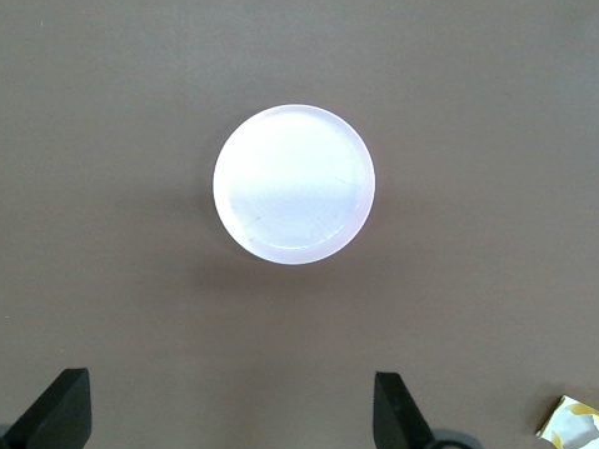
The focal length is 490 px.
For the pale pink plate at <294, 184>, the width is 18.6 cm.
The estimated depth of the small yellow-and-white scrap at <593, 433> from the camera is 62.9 cm.
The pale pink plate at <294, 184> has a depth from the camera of 56.6 cm.
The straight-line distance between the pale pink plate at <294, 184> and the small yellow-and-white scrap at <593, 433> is 51.5 cm.
